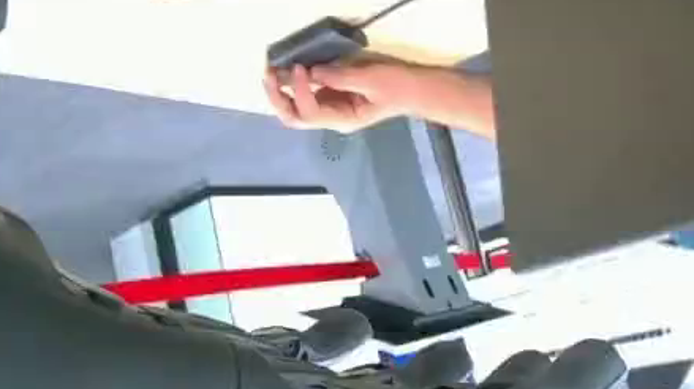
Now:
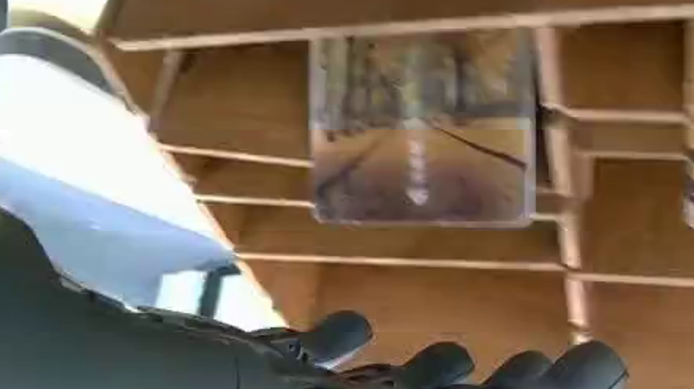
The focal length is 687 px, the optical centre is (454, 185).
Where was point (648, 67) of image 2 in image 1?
out of view
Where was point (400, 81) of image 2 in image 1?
out of view
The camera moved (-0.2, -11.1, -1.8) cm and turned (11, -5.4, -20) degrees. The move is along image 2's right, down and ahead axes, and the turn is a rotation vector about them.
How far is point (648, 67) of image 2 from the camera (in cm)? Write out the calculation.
In image 1: out of view, so can't triangulate
Depth ≈ 15.0 cm
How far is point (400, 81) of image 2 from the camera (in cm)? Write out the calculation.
In image 1: out of view, so can't triangulate
Depth ≈ 16.6 cm
